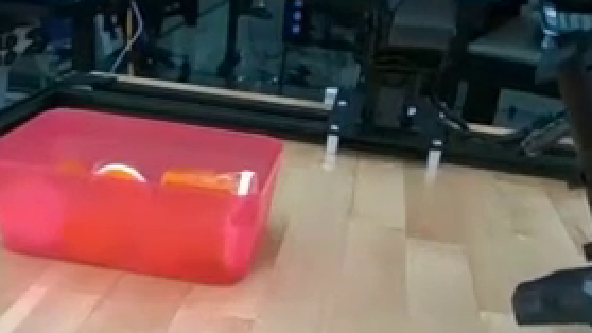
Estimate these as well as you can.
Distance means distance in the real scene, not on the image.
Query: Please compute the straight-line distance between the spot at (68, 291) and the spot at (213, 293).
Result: The estimated distance from the spot at (213, 293) to the spot at (68, 291) is 8.9 cm.
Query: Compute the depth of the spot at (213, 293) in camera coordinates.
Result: The depth of the spot at (213, 293) is 42.7 cm.
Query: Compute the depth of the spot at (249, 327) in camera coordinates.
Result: In this image, the depth of the spot at (249, 327) is roughly 39.6 cm.
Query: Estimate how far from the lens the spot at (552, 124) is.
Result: In this image, the depth of the spot at (552, 124) is roughly 74.4 cm.
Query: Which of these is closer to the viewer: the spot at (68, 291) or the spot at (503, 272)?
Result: Of the spot at (68, 291) and the spot at (503, 272), the one in front from the camera's view is the spot at (68, 291).
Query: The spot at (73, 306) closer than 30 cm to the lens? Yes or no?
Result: no
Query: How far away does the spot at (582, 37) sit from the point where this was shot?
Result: Relative to the camera, the spot at (582, 37) sits at a depth of 36.1 cm.
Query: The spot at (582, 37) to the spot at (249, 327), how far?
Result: Measured in 3D, the distance from the spot at (582, 37) to the spot at (249, 327) is 23.7 cm.
